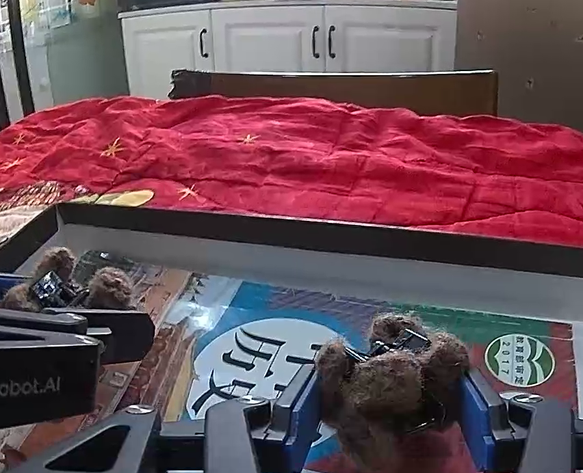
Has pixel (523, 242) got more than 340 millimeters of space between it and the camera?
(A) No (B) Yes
(A)
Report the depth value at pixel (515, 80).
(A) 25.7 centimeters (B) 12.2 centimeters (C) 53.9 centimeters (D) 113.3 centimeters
(D)
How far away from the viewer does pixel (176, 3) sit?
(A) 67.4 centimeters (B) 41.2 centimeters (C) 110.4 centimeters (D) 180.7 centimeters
(D)
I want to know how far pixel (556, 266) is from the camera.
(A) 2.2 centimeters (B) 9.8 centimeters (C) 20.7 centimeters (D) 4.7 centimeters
(C)
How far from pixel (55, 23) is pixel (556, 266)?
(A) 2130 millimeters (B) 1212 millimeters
(A)
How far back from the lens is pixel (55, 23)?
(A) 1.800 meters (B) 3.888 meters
(A)
